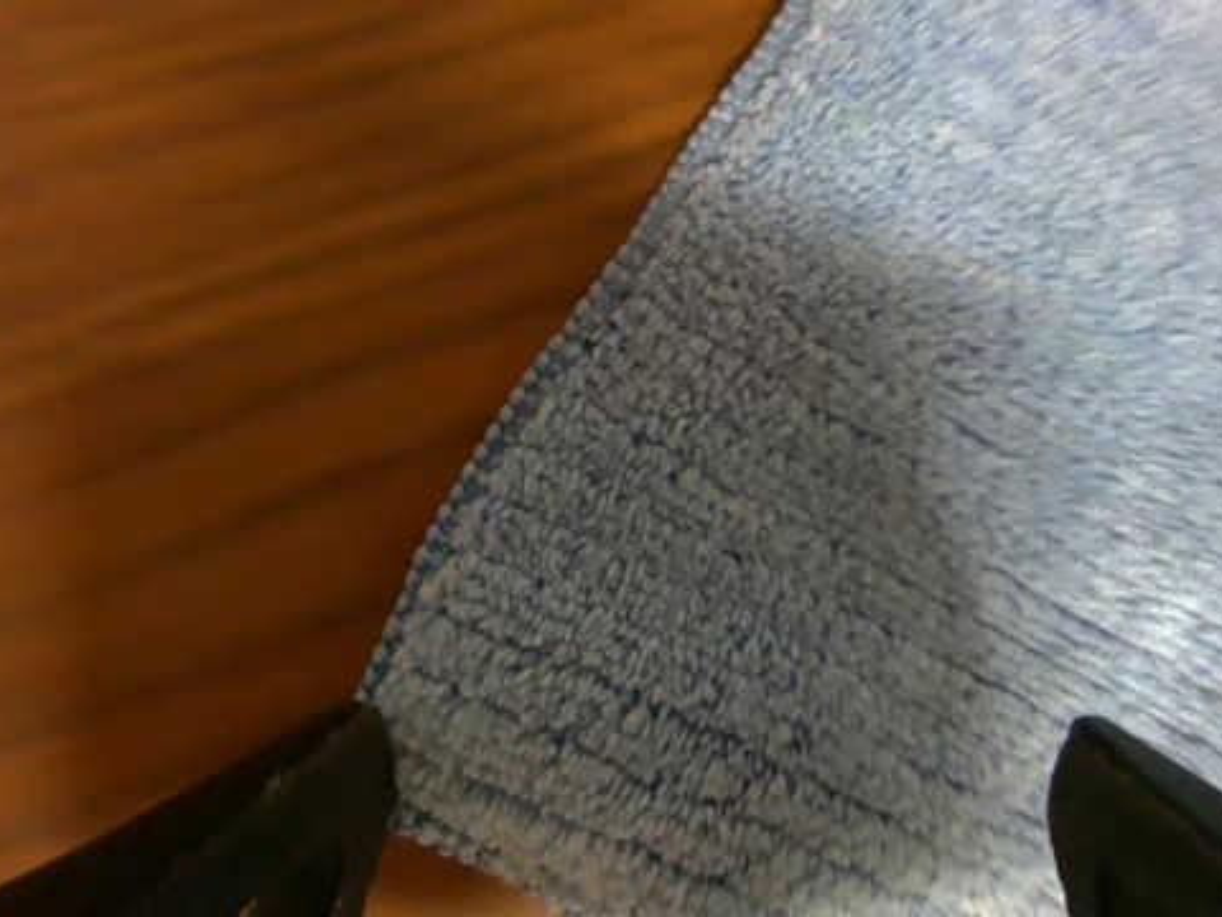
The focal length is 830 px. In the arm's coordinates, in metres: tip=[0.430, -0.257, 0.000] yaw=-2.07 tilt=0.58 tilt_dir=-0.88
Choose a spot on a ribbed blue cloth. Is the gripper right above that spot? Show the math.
Ribbed blue cloth: pixel (1004, 436)
Where the gripper would land: (686, 731)
Gap right in the image ≈ 0.046 m
Gap up in the image ≈ 0.039 m
Image right, in the arm's axes = (cos(yaw), sin(yaw)) = (cos(-2.07), sin(-2.07)) = (-0.479, -0.878)
Image up, in the arm's axes = (-sin(yaw), cos(yaw)) = (0.878, -0.479)
Move = gap right · image right + gap up · image up = 0.046 · (-0.479, -0.878) + 0.039 · (0.878, -0.479) = (0.012, -0.059) m
Goal = tip + move = (0.430, -0.257) + (0.012, -0.059) = (0.442, -0.316) m
Distance to move = √(0.012² + (-0.059)²) = 0.060 m
Lined up (within 0.02 m)? 0.060 ≥ 0.02, so no
